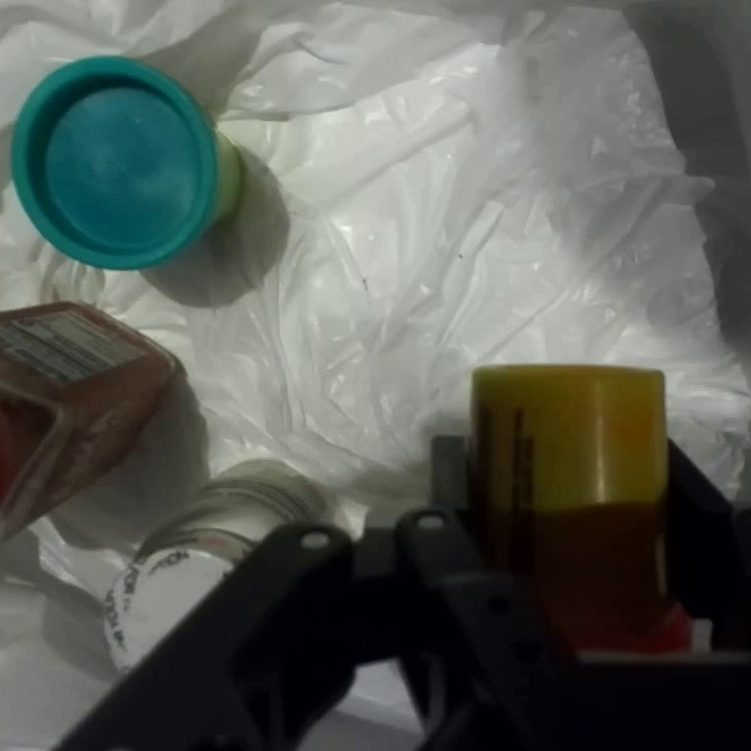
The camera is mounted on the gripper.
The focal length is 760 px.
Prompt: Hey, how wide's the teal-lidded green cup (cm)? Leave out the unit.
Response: 5.1

